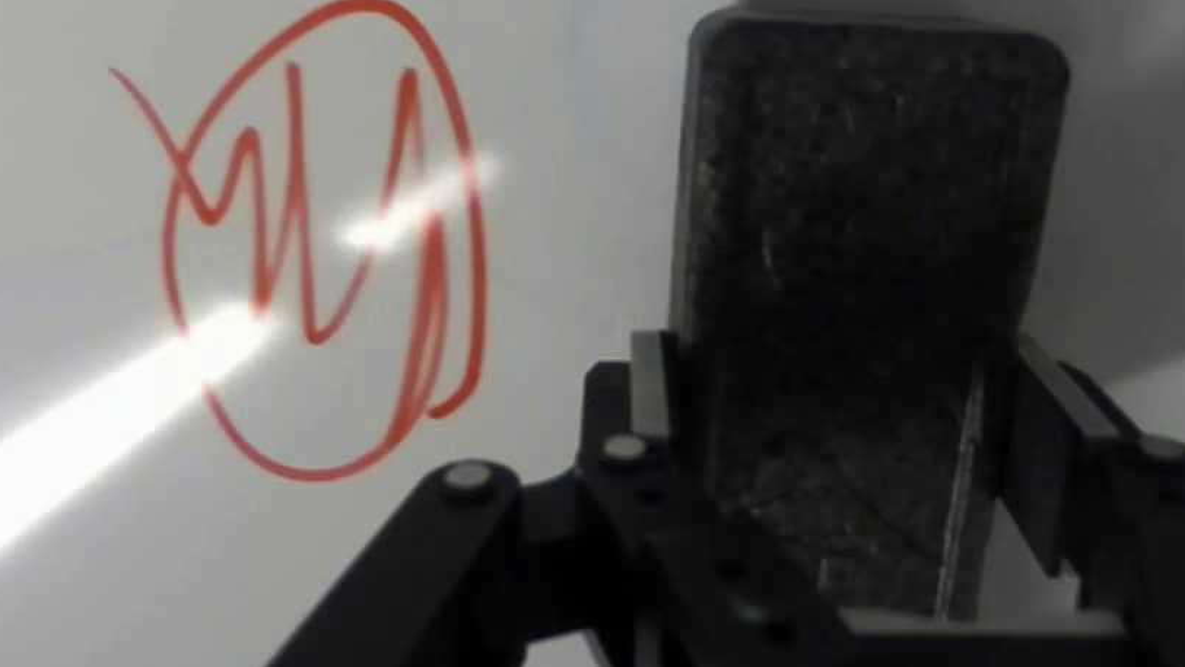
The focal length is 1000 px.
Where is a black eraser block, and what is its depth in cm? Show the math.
Position in the image: (869, 123)
Edges: (674, 287), (1016, 326)
Apparent size = sqrt((1016 - 674)^2 + (326 - 287)^2) = 344 px
True size ≈ 5.0 cm
Distance from the camera = focal length * true size / apparent size = 1000 * 5.0 / 344 = 14.5 cm
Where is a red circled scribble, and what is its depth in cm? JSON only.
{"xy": [187, 196], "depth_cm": 18.2}
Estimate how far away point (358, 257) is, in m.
0.181
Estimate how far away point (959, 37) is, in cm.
13.5
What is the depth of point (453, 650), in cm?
10.1
